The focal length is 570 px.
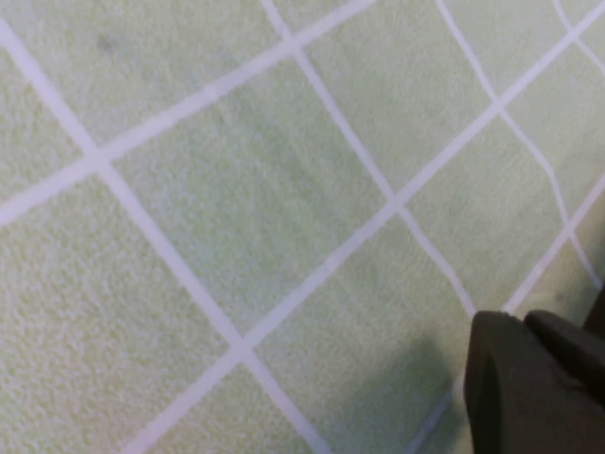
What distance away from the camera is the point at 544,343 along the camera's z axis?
92 mm

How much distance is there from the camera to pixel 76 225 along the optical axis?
0.087 metres

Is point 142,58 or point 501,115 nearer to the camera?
point 142,58

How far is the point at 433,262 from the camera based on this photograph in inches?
4.84

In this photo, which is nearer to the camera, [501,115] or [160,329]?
[160,329]

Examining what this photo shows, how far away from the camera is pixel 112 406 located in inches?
3.35

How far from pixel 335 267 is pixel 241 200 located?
0.023 meters

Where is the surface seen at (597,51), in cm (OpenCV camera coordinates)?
(9.0, -5.5, 17.4)

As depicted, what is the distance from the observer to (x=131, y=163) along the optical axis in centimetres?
9.3

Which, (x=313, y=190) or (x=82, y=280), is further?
(x=313, y=190)

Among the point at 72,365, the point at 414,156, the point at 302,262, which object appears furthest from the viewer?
the point at 414,156

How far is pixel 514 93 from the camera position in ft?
0.489

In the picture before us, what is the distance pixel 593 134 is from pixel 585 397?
121mm

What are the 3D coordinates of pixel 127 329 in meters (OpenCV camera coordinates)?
(-0.026, 0.015, 0.088)

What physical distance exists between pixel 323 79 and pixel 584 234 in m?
0.088

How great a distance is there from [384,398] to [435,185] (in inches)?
1.90

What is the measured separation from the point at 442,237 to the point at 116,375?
74mm

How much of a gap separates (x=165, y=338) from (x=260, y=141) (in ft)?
0.130

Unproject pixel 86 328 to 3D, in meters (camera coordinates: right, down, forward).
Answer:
(-0.031, 0.014, 0.085)

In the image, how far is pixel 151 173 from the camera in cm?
9.4

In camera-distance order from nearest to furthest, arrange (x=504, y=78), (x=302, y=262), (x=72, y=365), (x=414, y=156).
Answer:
1. (x=72, y=365)
2. (x=302, y=262)
3. (x=414, y=156)
4. (x=504, y=78)

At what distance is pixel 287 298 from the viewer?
0.103 meters

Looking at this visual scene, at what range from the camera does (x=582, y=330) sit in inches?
3.85
